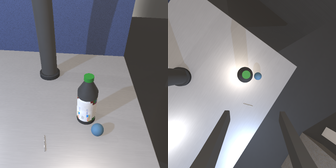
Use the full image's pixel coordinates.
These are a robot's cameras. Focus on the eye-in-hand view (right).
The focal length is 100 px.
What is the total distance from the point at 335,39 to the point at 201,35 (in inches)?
78.44

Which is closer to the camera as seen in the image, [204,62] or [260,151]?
[204,62]

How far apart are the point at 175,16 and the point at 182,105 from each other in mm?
420

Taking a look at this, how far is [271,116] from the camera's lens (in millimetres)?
1563

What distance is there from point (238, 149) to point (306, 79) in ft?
4.808

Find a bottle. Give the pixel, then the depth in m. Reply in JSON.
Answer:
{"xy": [244, 74], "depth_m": 0.362}

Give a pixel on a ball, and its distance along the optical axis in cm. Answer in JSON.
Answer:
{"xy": [257, 76], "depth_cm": 50.8}

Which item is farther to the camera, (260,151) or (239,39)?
(260,151)

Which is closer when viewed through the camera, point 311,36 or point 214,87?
point 214,87

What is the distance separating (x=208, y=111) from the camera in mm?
526

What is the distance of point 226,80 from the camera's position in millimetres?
526

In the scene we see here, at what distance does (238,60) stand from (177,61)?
0.958ft

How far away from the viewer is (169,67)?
0.484 m

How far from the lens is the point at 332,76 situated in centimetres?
166.3

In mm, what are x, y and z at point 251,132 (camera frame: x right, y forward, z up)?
(-3, 568, -274)

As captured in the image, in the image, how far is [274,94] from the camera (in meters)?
0.570

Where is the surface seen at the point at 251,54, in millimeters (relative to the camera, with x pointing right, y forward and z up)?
(-2, 534, 155)

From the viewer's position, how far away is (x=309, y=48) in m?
1.567

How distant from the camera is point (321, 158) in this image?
4.014ft
